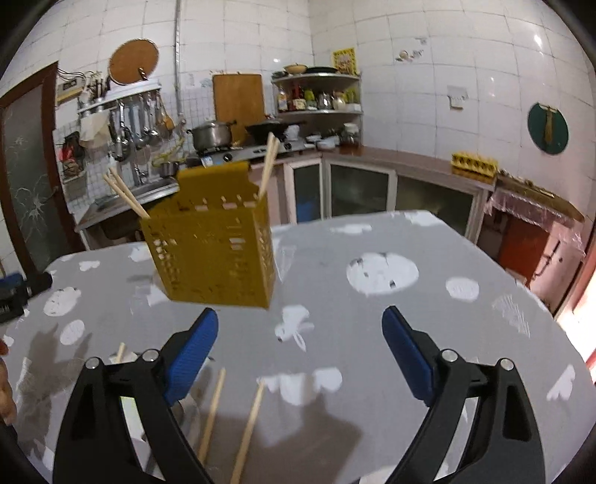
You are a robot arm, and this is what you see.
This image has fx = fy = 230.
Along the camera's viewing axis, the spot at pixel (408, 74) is 1222 millimeters out.
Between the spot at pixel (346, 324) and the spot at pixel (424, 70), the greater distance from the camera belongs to the spot at pixel (424, 70).
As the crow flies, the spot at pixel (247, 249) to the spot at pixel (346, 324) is 137 millimeters.
